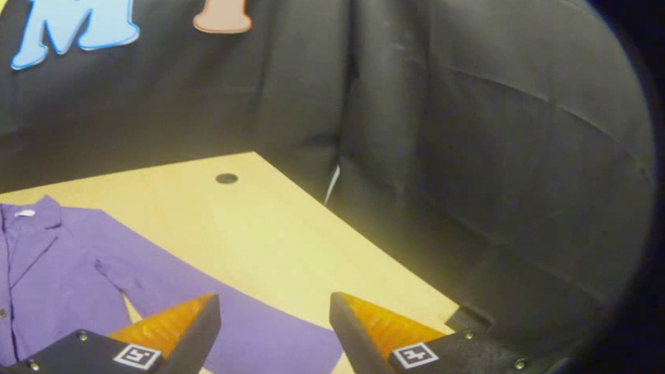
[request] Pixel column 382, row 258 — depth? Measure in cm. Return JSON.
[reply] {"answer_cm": 39.8}
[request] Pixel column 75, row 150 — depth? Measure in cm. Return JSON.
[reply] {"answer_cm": 37.3}
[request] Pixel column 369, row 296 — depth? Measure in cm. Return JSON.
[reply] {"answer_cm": 32.1}
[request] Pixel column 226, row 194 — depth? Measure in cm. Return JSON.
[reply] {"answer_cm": 48.6}
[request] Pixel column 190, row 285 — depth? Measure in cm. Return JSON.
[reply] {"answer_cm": 26.6}
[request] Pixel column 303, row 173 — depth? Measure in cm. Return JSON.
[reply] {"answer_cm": 79.5}
